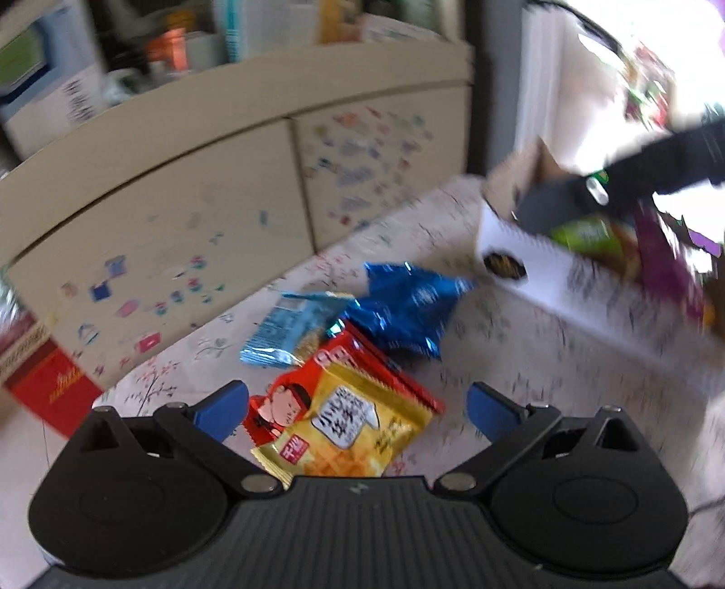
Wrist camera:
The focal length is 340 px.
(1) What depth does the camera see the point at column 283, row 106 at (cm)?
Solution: The depth is 23.8 centimetres.
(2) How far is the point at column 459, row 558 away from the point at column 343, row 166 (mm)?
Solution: Straight line: 327 millimetres.
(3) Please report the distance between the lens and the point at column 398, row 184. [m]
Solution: That's 0.378 metres.
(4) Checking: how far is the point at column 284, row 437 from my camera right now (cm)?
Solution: 16.5 centimetres.
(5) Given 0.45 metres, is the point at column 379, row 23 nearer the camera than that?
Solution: Yes
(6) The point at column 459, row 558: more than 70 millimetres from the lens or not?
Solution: No
